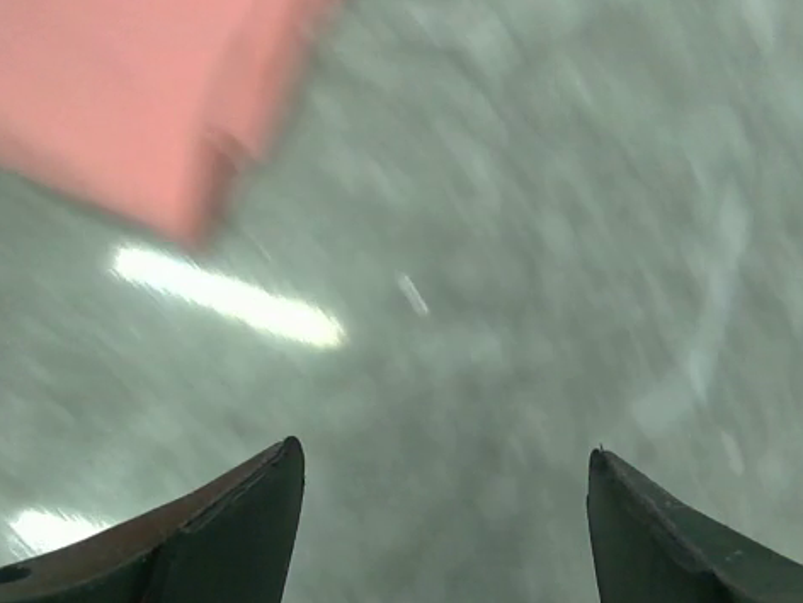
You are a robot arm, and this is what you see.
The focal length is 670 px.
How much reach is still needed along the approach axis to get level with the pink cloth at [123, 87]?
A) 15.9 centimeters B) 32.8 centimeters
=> A
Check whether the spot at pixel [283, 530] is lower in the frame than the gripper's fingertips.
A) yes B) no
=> A
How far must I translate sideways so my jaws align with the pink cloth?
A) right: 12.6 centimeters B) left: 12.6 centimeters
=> B
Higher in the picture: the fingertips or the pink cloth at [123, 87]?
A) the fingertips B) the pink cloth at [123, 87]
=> B
